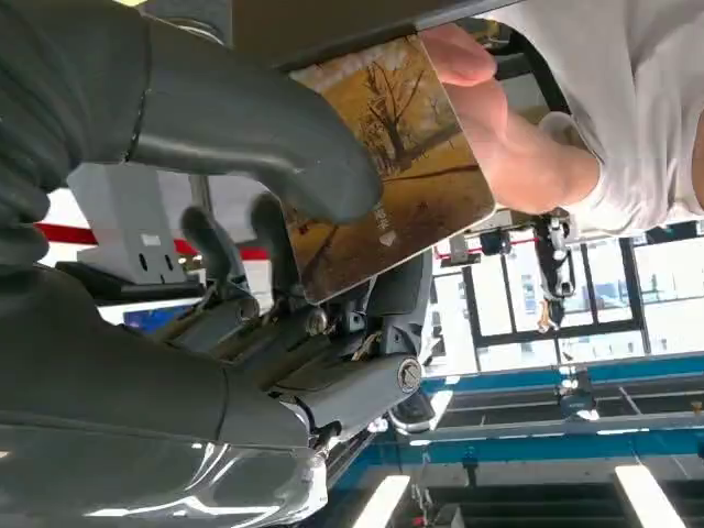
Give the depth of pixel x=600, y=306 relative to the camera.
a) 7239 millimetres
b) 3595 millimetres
a
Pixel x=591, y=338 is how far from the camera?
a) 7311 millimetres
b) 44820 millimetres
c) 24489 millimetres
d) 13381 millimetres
a
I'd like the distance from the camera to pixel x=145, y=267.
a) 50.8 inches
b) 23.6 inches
a
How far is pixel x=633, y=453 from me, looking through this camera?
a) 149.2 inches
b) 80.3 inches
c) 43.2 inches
a
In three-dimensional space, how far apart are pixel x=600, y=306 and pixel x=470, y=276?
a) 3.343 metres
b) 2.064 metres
b
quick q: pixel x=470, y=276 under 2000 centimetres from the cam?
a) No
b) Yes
b
